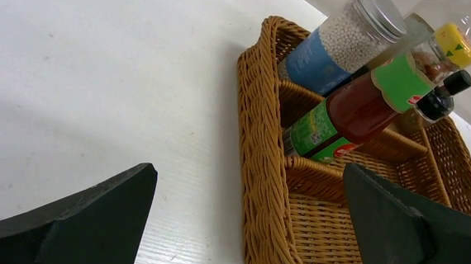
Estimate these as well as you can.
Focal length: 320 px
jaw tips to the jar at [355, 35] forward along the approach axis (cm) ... 16.8
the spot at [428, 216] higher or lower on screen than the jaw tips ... lower
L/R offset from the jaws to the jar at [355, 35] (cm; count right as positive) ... 9.1
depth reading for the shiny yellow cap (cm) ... 21.1
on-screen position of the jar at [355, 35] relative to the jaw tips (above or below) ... above
